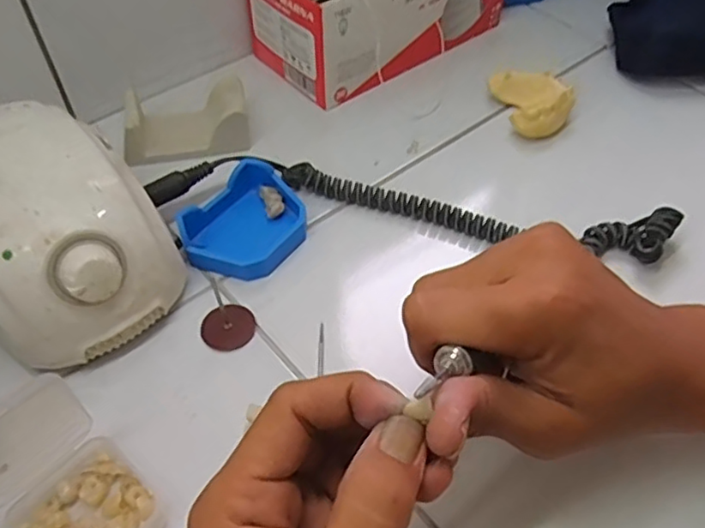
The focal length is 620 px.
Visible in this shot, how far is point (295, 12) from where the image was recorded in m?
0.440

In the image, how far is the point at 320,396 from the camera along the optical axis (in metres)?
0.219

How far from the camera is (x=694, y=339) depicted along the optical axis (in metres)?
0.266

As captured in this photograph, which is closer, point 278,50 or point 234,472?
point 234,472

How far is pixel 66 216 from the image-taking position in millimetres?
312

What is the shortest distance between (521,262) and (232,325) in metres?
0.175

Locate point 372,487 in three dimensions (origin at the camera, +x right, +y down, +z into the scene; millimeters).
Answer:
(6, 70, 194)

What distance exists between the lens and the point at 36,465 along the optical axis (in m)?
0.277

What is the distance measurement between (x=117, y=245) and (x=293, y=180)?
0.137 meters

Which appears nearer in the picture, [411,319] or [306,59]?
[411,319]

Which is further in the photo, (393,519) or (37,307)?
(37,307)

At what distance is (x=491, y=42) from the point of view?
1.790 ft

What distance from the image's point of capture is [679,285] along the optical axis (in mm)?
382

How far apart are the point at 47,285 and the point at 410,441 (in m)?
0.201

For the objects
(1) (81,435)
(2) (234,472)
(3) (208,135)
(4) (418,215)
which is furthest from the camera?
(3) (208,135)

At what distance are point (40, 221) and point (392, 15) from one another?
28.5 cm

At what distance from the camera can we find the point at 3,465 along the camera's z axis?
267 mm

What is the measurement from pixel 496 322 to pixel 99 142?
25.0cm

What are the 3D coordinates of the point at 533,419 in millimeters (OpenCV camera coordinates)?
(68, 59, 233)

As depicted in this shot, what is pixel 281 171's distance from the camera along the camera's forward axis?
0.425 metres

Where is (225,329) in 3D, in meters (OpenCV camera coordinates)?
(-0.073, 0.037, 0.352)

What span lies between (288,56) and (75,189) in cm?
21.9

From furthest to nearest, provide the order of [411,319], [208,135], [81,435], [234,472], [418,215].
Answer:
[208,135] > [418,215] > [81,435] > [411,319] > [234,472]
